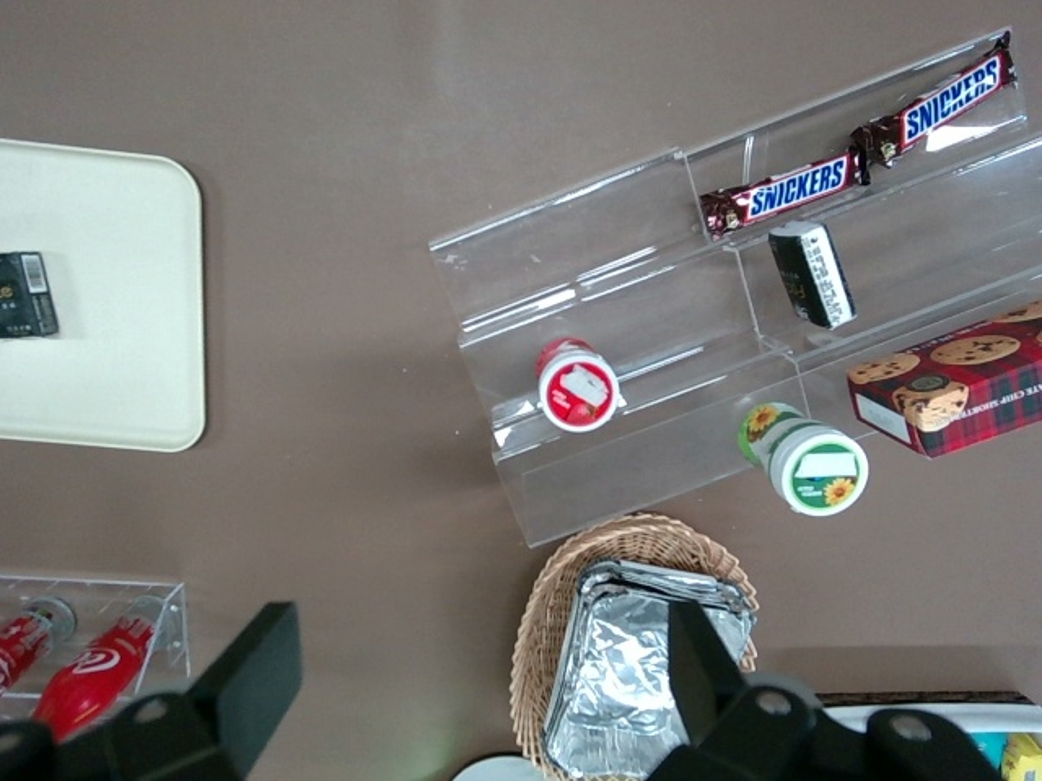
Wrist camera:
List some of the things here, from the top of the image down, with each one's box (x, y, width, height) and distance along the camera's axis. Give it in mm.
1. clear plastic tray: [431, 33, 611, 512], 575 mm
2. chocolate candy bar: [700, 146, 166, 93], 500 mm
3. small black box: [768, 221, 88, 108], 433 mm
4. white red-lidded jar: [536, 337, 84, 96], 407 mm
5. white green-lidded jar: [739, 402, 130, 115], 368 mm
6. woven wicker basket: [510, 513, 249, 268], 605 mm
7. silver foil package: [544, 560, 210, 219], 563 mm

